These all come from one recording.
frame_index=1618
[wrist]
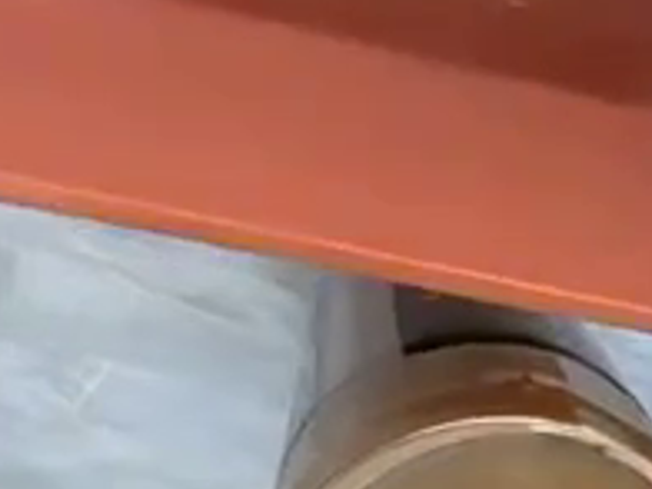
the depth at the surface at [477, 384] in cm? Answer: 13.4 cm
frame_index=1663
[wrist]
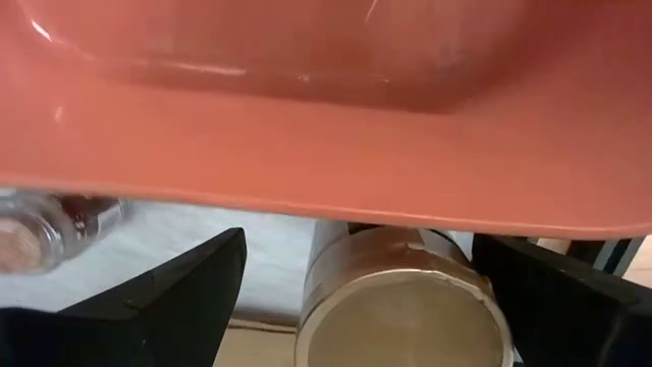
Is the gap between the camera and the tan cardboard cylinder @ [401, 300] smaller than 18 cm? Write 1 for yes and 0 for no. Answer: 1
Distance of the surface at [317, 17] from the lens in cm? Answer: 16.3 cm
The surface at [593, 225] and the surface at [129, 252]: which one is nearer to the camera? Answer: The surface at [593, 225]
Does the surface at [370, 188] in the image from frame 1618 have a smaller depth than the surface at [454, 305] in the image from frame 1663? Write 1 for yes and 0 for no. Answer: 0
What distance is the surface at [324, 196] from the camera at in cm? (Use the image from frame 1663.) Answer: 7.3 cm
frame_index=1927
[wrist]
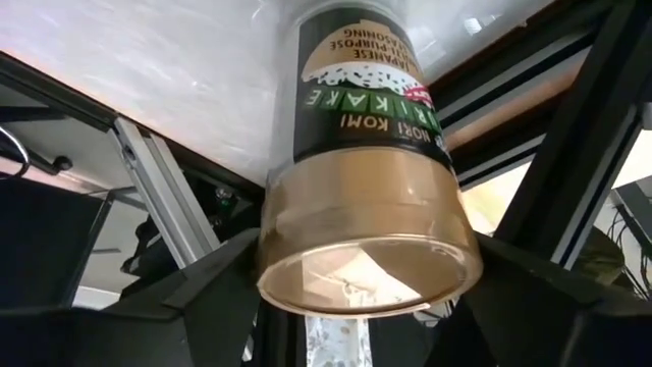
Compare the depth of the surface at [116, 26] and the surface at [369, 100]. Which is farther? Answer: The surface at [116, 26]
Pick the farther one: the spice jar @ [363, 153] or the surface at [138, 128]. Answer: The surface at [138, 128]
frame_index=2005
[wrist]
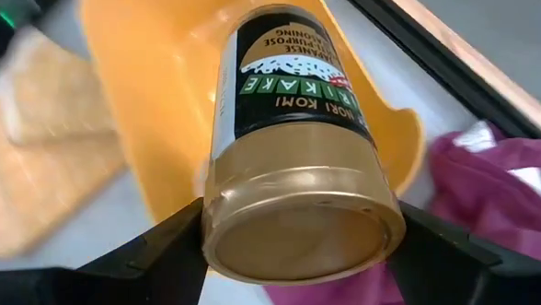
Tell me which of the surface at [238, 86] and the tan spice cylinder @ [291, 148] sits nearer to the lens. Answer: The tan spice cylinder @ [291, 148]
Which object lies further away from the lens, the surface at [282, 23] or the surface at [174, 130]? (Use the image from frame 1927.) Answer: The surface at [174, 130]
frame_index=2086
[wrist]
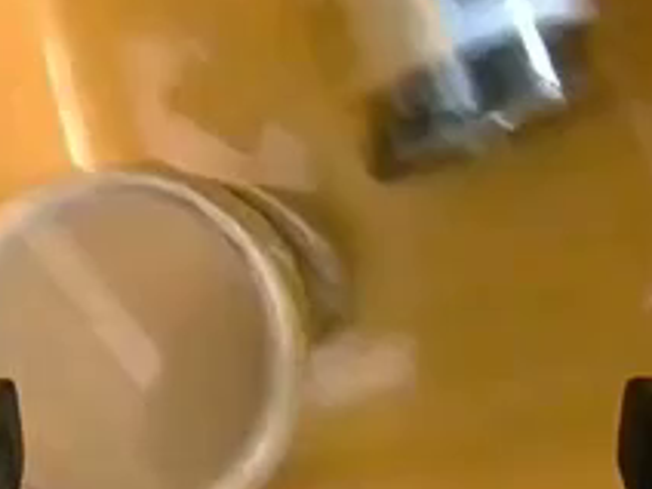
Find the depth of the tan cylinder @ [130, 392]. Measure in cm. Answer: 15.0 cm
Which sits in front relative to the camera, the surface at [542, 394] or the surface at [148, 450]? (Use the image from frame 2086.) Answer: The surface at [148, 450]
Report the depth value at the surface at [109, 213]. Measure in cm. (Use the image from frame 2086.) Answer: 15.2 cm
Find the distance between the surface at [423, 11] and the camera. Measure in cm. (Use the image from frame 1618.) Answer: 21.8 cm
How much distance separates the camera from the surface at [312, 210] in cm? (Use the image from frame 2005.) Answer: 7.5 cm
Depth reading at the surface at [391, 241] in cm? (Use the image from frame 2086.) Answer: 25.0 cm
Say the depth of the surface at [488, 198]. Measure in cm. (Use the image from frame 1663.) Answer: 7.6 cm
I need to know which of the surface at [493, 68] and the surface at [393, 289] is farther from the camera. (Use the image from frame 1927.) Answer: The surface at [493, 68]
